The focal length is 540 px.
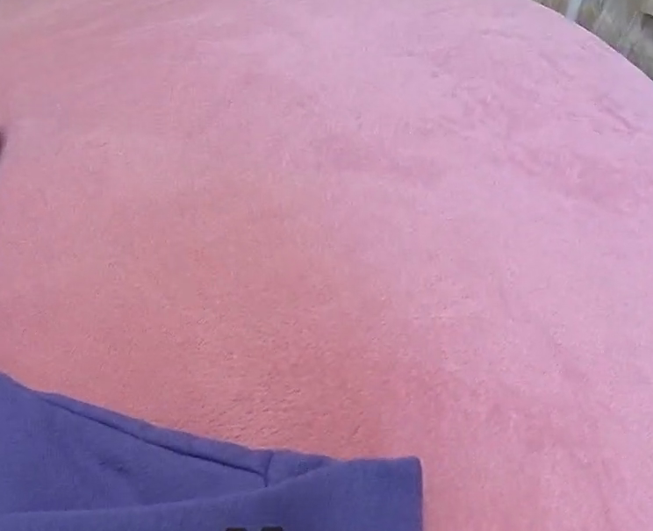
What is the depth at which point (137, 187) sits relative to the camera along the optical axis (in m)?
0.24

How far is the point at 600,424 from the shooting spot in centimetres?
14.2

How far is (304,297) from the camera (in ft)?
0.59

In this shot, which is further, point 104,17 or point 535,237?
point 104,17

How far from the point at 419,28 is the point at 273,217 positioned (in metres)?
0.26

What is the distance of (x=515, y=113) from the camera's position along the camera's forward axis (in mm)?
279

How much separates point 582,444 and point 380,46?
0.30 m

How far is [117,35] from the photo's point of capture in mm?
458

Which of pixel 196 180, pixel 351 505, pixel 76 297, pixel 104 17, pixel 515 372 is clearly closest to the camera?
pixel 351 505

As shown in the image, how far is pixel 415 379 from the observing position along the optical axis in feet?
0.51

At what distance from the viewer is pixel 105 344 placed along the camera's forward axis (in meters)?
0.17

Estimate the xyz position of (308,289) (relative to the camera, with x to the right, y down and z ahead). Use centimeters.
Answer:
(-0.6, 0.8, 18.2)

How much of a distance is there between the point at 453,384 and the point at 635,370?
0.07 m

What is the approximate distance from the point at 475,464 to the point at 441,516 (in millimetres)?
18

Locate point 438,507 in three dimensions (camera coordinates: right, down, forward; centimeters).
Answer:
(3.0, 6.0, 12.5)

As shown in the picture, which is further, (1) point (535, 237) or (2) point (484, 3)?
(2) point (484, 3)

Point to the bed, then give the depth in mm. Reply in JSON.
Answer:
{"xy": [429, 239], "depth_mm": 201}

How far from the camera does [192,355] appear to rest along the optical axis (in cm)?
16.3
